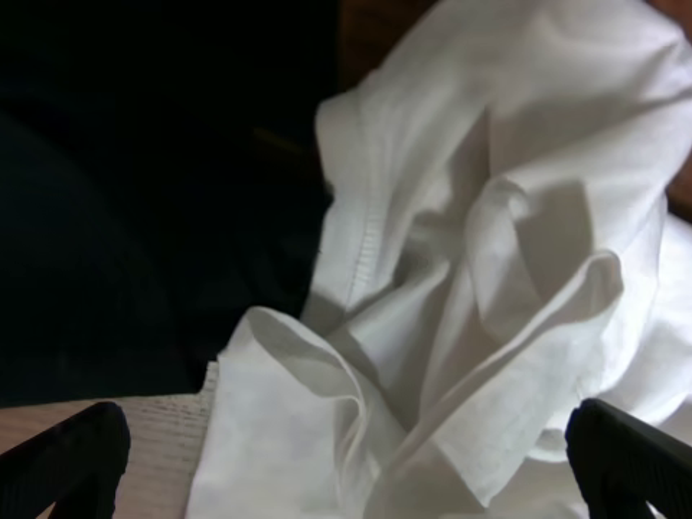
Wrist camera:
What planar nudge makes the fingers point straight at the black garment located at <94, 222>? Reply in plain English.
Approximately 0.074 metres to the left and 0.022 metres up.
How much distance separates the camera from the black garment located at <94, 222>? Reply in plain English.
It's about 0.137 metres away.
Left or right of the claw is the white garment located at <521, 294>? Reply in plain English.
Right, that's it.
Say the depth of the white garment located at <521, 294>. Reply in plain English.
Roughly 0.149 metres from the viewpoint.
